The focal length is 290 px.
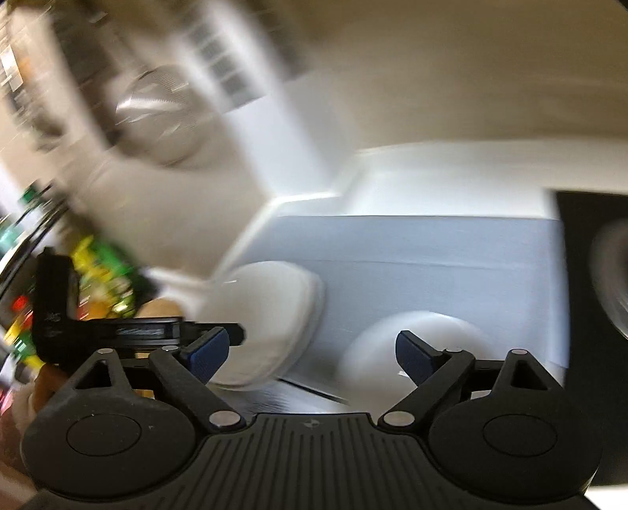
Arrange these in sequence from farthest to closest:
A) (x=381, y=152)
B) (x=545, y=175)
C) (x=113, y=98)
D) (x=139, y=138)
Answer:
(x=381, y=152), (x=545, y=175), (x=139, y=138), (x=113, y=98)

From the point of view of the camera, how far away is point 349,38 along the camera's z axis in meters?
0.435

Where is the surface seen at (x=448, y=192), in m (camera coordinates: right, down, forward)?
(0.243, -0.114, 0.493)

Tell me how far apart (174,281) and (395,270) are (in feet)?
1.304

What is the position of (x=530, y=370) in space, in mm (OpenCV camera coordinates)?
(66, 34, 67)

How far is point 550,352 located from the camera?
0.725ft

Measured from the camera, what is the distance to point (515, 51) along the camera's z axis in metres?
0.315

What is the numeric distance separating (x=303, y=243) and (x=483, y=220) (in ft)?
0.999

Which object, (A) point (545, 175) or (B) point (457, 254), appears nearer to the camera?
(B) point (457, 254)

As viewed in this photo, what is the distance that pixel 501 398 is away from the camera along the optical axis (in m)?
0.056

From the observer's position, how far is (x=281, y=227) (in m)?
0.571

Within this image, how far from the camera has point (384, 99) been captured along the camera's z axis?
501 mm

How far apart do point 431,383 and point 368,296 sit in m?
0.318

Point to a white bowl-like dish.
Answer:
[421,332]

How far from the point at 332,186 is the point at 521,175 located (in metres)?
0.369

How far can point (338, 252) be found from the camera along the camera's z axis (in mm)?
474

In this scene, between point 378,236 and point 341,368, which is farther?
point 378,236

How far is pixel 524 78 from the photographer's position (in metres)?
0.341
